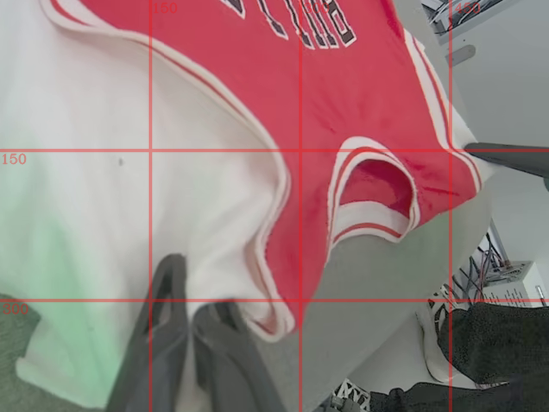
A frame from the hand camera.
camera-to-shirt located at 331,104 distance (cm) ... 24.5
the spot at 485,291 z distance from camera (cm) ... 134.4
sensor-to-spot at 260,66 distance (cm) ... 20.2
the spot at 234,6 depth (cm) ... 20.4
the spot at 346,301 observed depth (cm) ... 28.0
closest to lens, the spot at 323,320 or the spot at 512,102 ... spot at 323,320
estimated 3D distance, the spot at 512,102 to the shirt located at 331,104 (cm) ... 138.1
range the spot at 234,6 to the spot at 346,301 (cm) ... 18.4
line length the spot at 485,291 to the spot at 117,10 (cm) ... 139.8
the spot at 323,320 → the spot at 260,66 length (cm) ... 14.6
